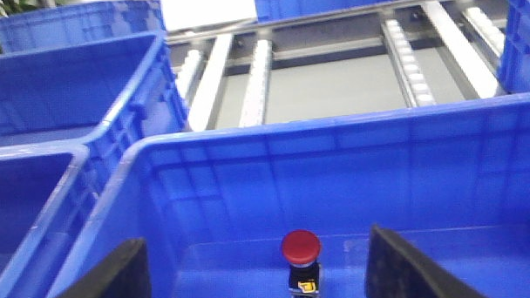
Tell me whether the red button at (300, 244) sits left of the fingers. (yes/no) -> No
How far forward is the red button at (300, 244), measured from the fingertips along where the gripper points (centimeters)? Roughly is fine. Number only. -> 26
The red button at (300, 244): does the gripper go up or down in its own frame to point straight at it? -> down
